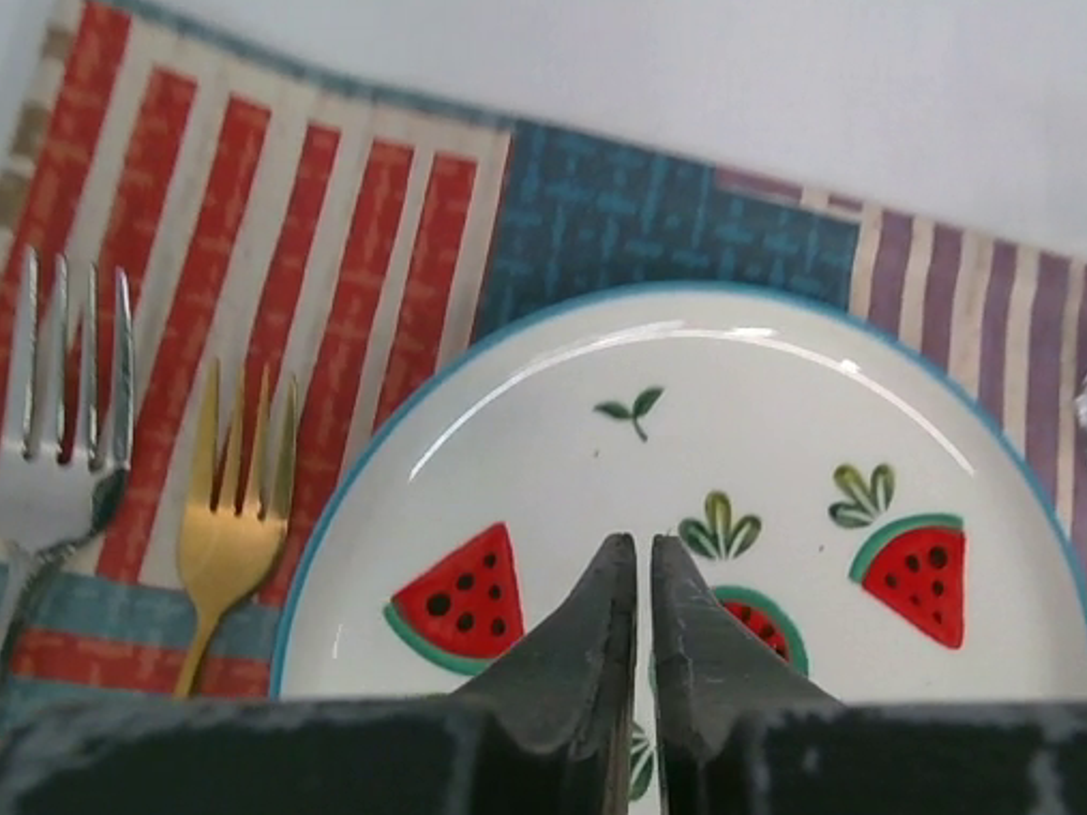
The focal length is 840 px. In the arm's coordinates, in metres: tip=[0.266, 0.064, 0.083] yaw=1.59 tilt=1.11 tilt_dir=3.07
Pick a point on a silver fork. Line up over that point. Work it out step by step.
Silver fork: pixel (50, 505)
Spot straight below the gripper: (593, 586)
Gap right in the image ≈ -0.128 m
Gap up in the image ≈ 0.017 m
Image right, in the arm's axes = (cos(yaw), sin(yaw)) = (cos(1.59), sin(1.59)) = (-0.019, 1.000)
Image up, in the arm's axes = (-sin(yaw), cos(yaw)) = (-1.000, -0.019)
Move = gap right · image right + gap up · image up = -0.128 · (-0.019, 1.000) + 0.017 · (-1.000, -0.019) = (-0.015, -0.128) m
Target = tip + move = (0.266, 0.064) + (-0.015, -0.128) = (0.251, -0.064) m
Distance to move = √((-0.015)² + (-0.128)²) = 0.129 m
Lined up before moving (within 0.02 m)? 0.129 ≥ 0.02, so no
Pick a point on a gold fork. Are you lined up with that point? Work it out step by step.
Gold fork: pixel (230, 537)
Spot straight below the gripper: (593, 586)
Gap right in the image ≈ -0.089 m
Gap up in the image ≈ 0.011 m
Image right, in the arm's axes = (cos(yaw), sin(yaw)) = (cos(1.59), sin(1.59)) = (-0.019, 1.000)
Image up, in the arm's axes = (-sin(yaw), cos(yaw)) = (-1.000, -0.019)
Move = gap right · image right + gap up · image up = -0.089 · (-0.019, 1.000) + 0.011 · (-1.000, -0.019) = (-0.009, -0.089) m
Target = tip + move = (0.266, 0.064) + (-0.009, -0.089) = (0.257, -0.025) m
Distance to move = √((-0.009)² + (-0.089)²) = 0.089 m
Lined up (within 0.02 m)? 0.089 ≥ 0.02, so no
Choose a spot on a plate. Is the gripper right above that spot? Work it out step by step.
Plate: pixel (854, 507)
Spot straight below the gripper: (593, 586)
Gap right in the image ≈ 0.071 m
Gap up in the image ≈ 0.023 m
Image right, in the arm's axes = (cos(yaw), sin(yaw)) = (cos(1.59), sin(1.59)) = (-0.019, 1.000)
Image up, in the arm's axes = (-sin(yaw), cos(yaw)) = (-1.000, -0.019)
Move = gap right · image right + gap up · image up = 0.071 · (-0.019, 1.000) + 0.023 · (-1.000, -0.019) = (-0.024, 0.071) m
Target = tip + move = (0.266, 0.064) + (-0.024, 0.071) = (0.242, 0.135) m
Distance to move = √((-0.024)² + 0.071²) = 0.075 m
Lined up (within 0.02 m)? 0.075 ≥ 0.02, so no
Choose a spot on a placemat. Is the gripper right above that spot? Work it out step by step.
Placemat: pixel (311, 221)
Spot straight below the gripper: (593, 586)
Gap right in the image ≈ -0.077 m
Gap up in the image ≈ 0.095 m
Image right, in the arm's axes = (cos(yaw), sin(yaw)) = (cos(1.59), sin(1.59)) = (-0.019, 1.000)
Image up, in the arm's axes = (-sin(yaw), cos(yaw)) = (-1.000, -0.019)
Move = gap right · image right + gap up · image up = -0.077 · (-0.019, 1.000) + 0.095 · (-1.000, -0.019) = (-0.094, -0.079) m
Target = tip + move = (0.266, 0.064) + (-0.094, -0.079) = (0.172, -0.015) m
Distance to move = √((-0.094)² + (-0.079)²) = 0.123 m
Lined up (within 0.02 m)? 0.123 ≥ 0.02, so no
